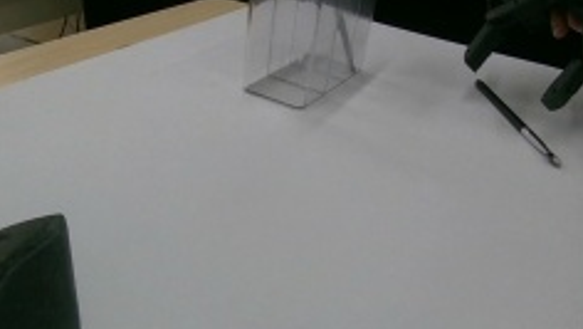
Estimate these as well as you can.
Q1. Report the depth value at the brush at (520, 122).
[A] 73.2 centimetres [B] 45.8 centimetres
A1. [B]

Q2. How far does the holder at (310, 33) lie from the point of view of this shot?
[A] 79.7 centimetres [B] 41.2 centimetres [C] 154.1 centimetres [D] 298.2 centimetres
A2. [B]

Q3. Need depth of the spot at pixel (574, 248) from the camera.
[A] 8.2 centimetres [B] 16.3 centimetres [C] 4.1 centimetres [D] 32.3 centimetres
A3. [D]

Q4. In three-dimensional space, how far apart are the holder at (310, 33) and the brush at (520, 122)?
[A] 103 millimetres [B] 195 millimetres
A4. [B]

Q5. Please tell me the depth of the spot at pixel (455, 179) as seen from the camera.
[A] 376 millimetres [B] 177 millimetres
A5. [A]

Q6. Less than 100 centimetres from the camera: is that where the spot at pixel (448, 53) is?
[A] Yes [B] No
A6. [A]

